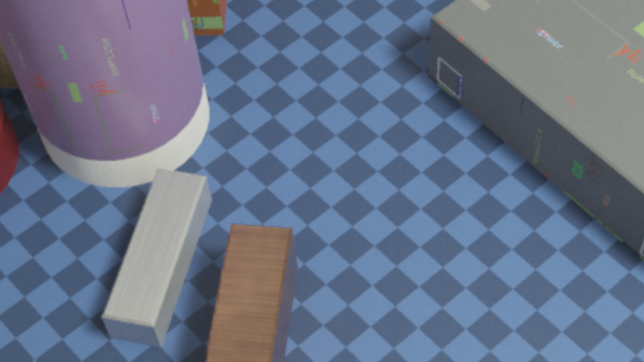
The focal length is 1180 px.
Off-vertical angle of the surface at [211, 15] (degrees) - 0 degrees
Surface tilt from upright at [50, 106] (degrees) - 0 degrees
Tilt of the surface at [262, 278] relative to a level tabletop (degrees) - 0 degrees
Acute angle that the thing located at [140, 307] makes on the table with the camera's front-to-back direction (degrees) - 18 degrees
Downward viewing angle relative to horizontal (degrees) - 55 degrees
